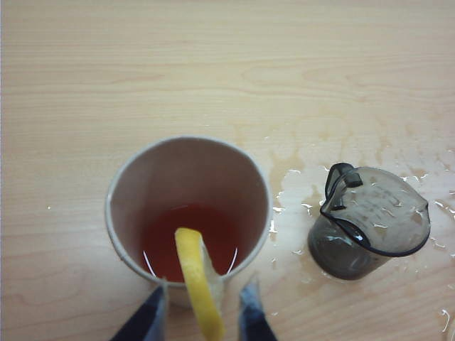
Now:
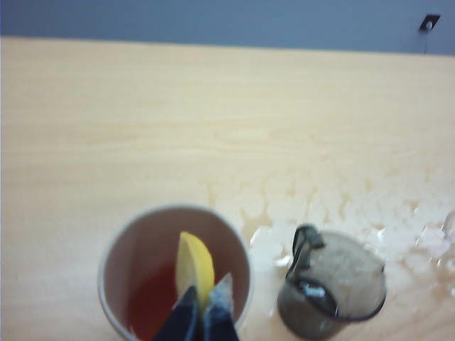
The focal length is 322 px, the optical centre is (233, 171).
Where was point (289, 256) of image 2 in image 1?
[321, 198]
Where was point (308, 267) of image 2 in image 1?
[342, 207]
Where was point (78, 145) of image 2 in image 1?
[104, 85]
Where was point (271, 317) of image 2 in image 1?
[301, 254]
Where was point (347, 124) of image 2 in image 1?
[387, 65]
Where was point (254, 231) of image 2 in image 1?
[284, 173]
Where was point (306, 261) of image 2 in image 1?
[340, 200]
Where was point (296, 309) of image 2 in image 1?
[329, 247]
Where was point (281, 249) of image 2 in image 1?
[313, 191]
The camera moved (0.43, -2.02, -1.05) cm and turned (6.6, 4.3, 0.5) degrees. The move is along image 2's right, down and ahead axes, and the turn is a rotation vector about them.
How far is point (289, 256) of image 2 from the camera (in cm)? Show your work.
Same point in image 1: (321, 198)
Lens distortion: small
Corrected for the turn = (321, 198) rotated by (-6.6, -4.3, -0.5) degrees = (297, 234)
Shift in y = 234 - 256 = -22 px
Pixels from centre = 234 - 171 = 63 px
Depth = (focal length * move down - pixels from centre * move ahead) / shift = (322 * (-2.02) - 63 * (-1.05)) / (-22) = (-650.44 - (-66.15)) / (-22) = -584.29 / (-22) = 26.6 cm
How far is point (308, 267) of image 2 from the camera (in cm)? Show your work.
Same point in image 1: (342, 207)
Lens distortion: small
Corrected for the turn = (342, 207) rotated by (-6.6, -4.3, -0.5) degrees = (318, 243)
Shift in y = 243 - 267 = -24 px
Pixels from centre = 243 - 171 = 72 px
Depth = (focal length * move down - pixels from centre * move ahead) / shift = (322 * (-2.02) - 72 * (-1.05)) / (-24) = (-650.44 - (-75.6)) / (-24) = -574.84 / (-24) = 24.0 cm
